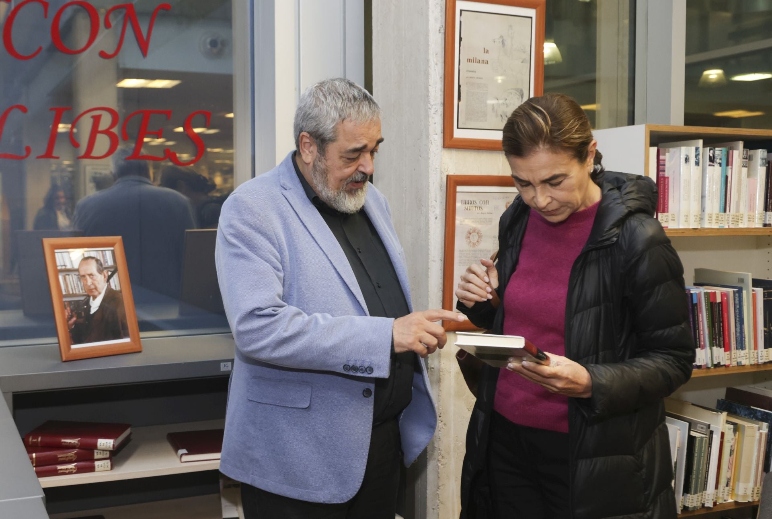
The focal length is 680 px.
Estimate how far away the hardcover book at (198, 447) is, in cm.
263.3
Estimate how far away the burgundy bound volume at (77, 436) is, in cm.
246.5
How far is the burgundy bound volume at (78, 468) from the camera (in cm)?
241.6
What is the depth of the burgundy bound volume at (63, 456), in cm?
242.0
